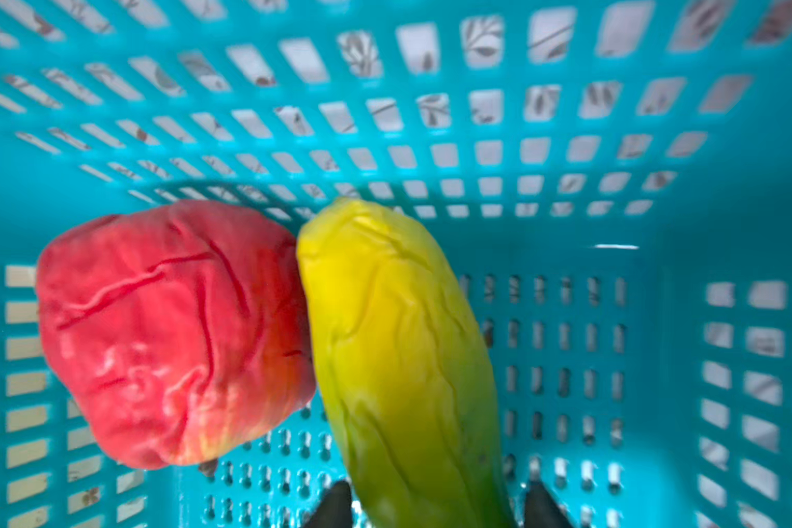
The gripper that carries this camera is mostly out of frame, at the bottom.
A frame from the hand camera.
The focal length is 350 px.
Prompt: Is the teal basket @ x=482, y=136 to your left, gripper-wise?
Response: No.

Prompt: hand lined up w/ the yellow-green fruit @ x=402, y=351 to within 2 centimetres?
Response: No.

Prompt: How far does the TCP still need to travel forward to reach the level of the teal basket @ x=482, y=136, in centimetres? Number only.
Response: 2.6

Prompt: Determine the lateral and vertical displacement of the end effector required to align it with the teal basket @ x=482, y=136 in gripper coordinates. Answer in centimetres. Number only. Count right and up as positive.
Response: [1.1, 8.4]

